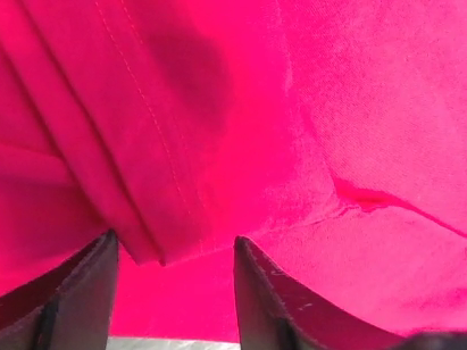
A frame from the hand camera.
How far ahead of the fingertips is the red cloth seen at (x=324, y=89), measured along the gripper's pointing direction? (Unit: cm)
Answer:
6.2
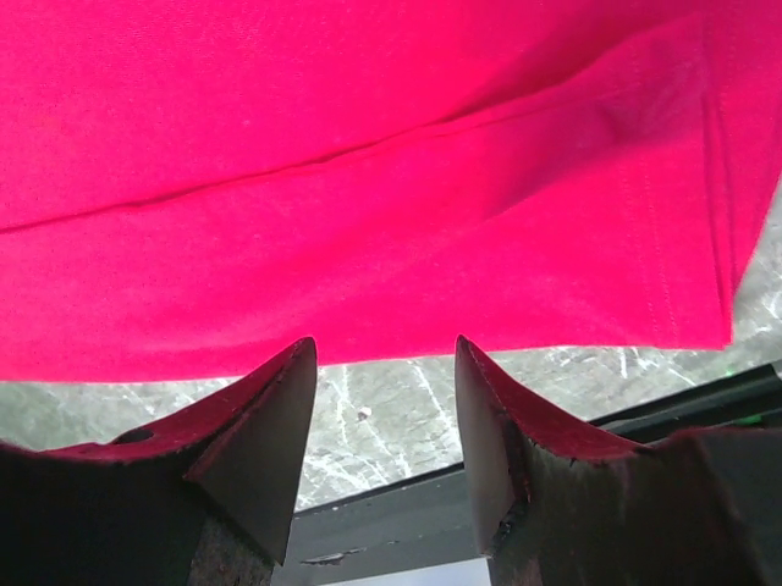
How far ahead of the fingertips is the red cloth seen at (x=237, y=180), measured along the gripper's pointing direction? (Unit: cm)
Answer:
7.5
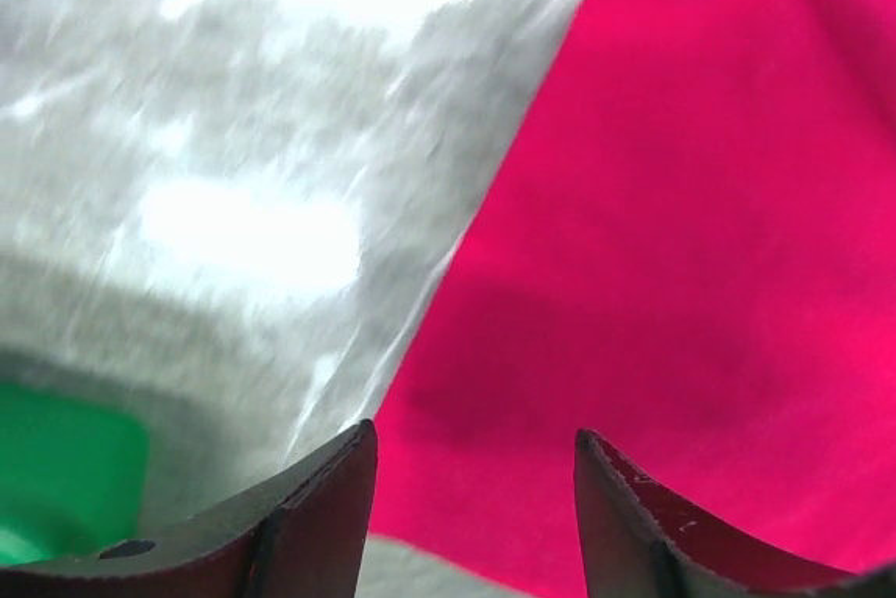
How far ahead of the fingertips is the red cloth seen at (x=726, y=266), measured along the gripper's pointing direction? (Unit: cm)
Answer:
3.9
